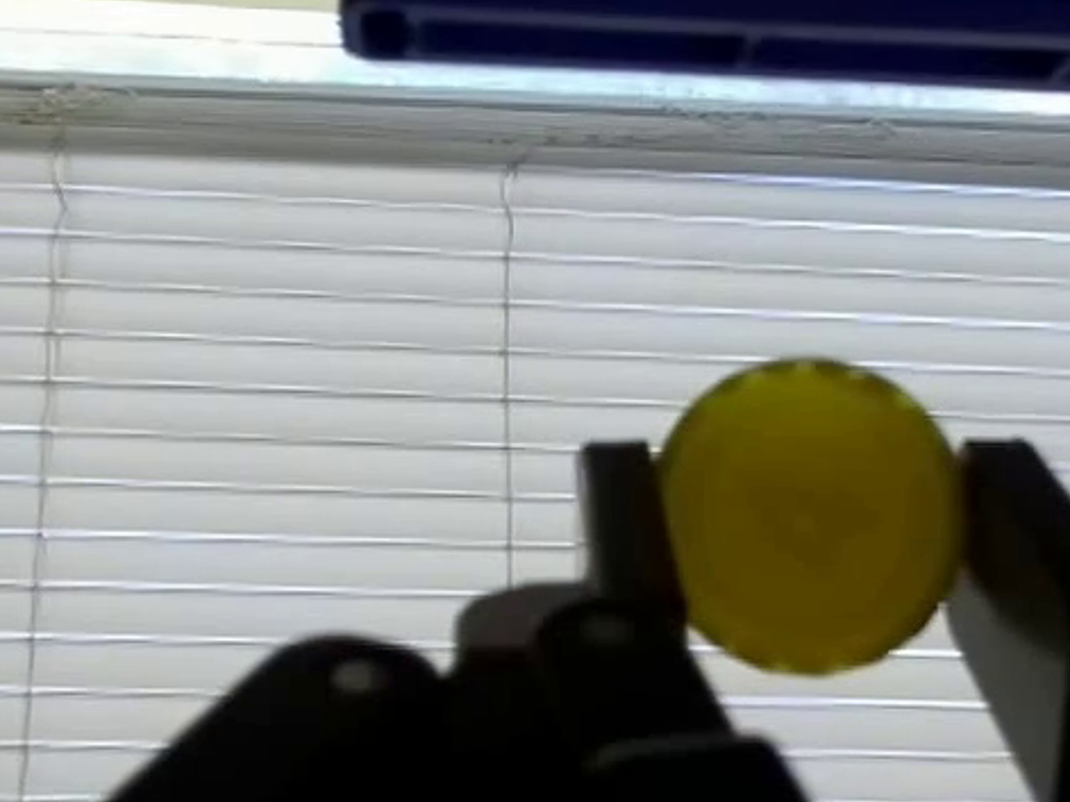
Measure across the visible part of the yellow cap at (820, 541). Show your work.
Physical size ≈ 2.8 cm
Edge pixels: (789, 362), (843, 669)
Size in the image = √((843 − 789)² + (669 − 362)²) = 312 px
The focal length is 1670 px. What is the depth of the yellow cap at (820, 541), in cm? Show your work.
Depth = focal length × physical size / size in the image = 1670 × 2.8 / 312 = 15.0 cm
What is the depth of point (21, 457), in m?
0.69
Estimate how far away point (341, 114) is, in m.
0.73
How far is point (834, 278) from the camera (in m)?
0.74
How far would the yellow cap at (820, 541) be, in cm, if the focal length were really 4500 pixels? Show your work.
Depth = focal length × physical size / size in the image = 4500 × 2.8 / 312 = 40.4 cm
